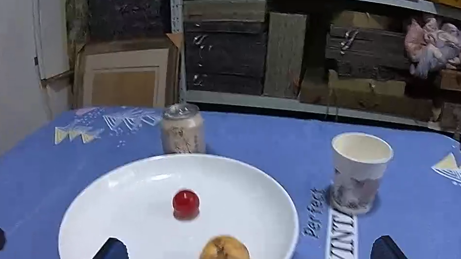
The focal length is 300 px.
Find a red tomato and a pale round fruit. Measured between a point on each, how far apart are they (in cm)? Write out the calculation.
Red tomato: pixel (185, 201), depth ≈ 33.3 cm
Pale round fruit: pixel (223, 256), depth ≈ 24.7 cm
Gap across the image ≈ 6.1 cm
Depth gap = 33.3 - 24.7 = 8.6 cm
Total distance = √(gap across the image² + depth gap²) = √(6.1² + 8.6²) = 10.5 cm
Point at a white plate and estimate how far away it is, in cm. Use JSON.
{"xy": [128, 204], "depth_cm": 35.7}
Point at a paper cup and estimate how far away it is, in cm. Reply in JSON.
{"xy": [363, 180], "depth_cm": 32.5}
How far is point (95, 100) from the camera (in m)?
1.416
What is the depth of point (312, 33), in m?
1.295
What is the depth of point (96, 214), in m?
0.325
